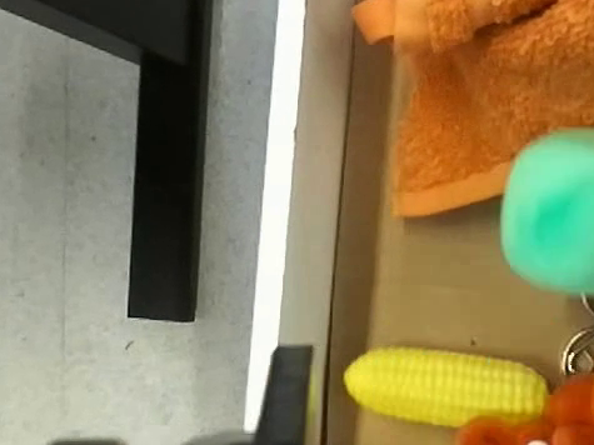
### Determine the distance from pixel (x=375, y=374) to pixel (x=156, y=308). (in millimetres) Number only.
627

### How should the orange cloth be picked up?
Pinch a loose fold or corner of it and lift gently.

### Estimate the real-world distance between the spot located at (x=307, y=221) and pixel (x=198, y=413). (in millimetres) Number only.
666

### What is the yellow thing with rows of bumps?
An ear of corn, possibly a toy

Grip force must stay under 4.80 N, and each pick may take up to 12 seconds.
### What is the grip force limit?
The grip force must stay under 4.80 N.

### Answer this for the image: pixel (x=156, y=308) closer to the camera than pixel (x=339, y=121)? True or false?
false

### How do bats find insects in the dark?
Many bats use echolocation, making calls and listening for the echoes.

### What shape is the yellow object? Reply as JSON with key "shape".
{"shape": "long and rounded, tapering at one end"}

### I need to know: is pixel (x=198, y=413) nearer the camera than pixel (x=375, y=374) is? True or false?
false

